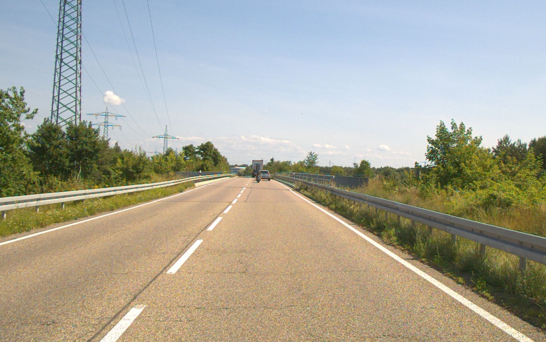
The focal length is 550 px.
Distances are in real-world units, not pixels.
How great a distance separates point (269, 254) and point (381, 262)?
2157 mm

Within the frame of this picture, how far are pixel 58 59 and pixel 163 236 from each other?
184 ft

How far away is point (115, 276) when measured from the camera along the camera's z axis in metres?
8.15

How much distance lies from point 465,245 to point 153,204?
18.0 metres

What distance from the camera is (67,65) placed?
63.1 metres

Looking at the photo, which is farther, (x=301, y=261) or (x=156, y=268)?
(x=301, y=261)

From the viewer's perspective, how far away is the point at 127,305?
20.8ft

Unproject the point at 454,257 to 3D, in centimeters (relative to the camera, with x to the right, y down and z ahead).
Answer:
(301, 137, 898)

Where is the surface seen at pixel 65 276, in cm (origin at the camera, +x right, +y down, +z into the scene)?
(-300, 144, 801)

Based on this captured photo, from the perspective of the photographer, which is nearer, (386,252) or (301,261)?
(301,261)

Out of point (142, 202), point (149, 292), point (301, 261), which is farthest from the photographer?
point (142, 202)

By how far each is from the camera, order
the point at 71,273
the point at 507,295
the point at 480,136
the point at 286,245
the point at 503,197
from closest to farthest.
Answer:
the point at 507,295, the point at 71,273, the point at 286,245, the point at 503,197, the point at 480,136

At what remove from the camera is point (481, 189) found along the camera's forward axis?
21194mm

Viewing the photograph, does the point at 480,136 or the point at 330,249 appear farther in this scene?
the point at 480,136

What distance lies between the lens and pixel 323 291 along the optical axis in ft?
23.3

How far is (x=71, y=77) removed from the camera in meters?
63.2

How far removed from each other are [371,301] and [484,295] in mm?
1495

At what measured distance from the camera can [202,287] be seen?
7.33 meters

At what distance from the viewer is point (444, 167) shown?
99.2 ft

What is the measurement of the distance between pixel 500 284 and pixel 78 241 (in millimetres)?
8561

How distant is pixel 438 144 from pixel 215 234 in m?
19.7

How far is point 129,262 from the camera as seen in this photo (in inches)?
367

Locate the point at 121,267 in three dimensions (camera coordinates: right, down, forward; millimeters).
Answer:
(-2398, 1459, 8741)
